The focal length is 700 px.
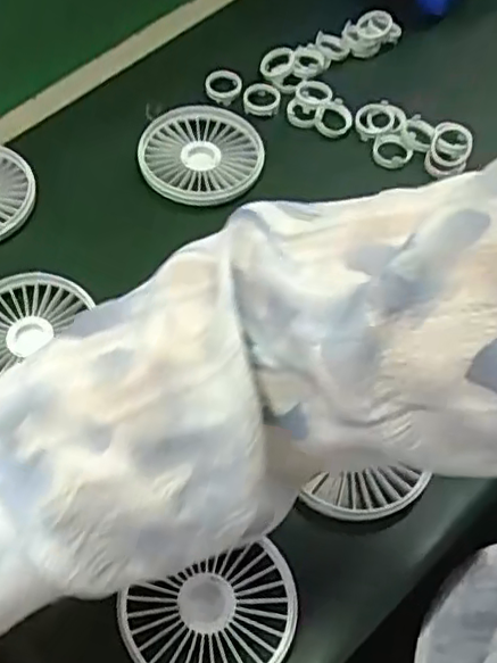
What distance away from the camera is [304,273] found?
226mm

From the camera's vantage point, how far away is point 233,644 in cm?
34.6

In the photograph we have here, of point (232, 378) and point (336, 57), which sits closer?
point (232, 378)

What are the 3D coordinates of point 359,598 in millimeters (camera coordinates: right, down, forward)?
(58, 141, 372)

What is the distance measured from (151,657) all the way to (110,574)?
0.137 m

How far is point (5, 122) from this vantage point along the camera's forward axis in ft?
1.659

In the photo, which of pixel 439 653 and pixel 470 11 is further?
pixel 470 11

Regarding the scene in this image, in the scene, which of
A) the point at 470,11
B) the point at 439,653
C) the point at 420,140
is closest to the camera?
the point at 439,653

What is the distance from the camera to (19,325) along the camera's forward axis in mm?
428

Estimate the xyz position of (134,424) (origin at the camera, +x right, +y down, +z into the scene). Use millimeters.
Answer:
(-36, 30, 221)

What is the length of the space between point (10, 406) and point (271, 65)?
0.416m

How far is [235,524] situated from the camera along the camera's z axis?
0.238 m

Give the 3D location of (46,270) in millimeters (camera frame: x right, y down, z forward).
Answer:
(-130, -39, 444)

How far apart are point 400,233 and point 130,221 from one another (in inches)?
12.05

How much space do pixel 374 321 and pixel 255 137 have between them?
33.5 centimetres

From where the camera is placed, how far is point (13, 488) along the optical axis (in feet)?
0.694

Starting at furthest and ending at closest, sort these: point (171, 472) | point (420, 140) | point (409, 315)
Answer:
point (420, 140)
point (171, 472)
point (409, 315)

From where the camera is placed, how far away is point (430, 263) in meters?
0.204

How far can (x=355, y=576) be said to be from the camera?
37.5 centimetres

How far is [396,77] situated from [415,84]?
2.9 centimetres

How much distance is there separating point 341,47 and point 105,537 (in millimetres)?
463

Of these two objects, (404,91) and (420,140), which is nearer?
(420,140)

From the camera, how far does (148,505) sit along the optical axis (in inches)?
8.76
